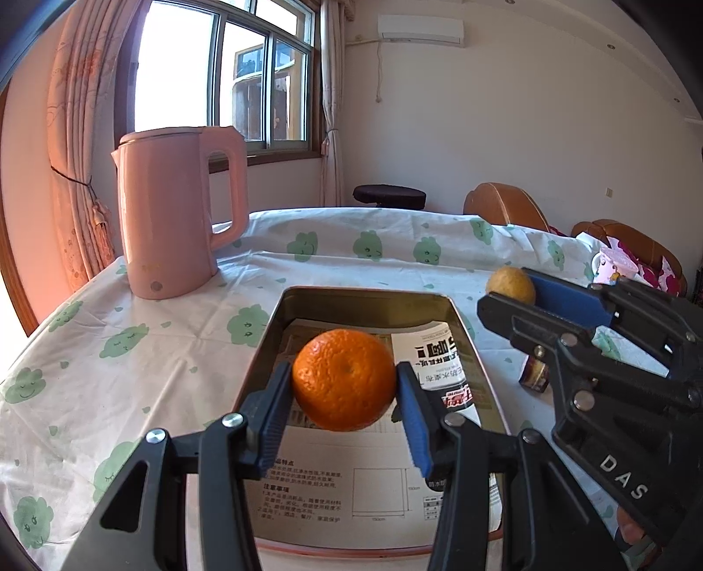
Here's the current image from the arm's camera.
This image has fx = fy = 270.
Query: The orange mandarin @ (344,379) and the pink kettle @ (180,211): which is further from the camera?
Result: the pink kettle
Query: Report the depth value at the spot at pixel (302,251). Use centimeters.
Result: about 38.4 centimeters
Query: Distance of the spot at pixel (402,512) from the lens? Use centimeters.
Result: about 11.4 centimeters
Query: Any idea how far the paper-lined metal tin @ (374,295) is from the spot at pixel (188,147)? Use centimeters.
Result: about 27.3 centimeters
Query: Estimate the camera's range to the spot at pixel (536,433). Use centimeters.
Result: about 6.1 centimeters
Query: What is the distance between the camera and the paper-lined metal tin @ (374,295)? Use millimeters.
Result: about 235 millimeters
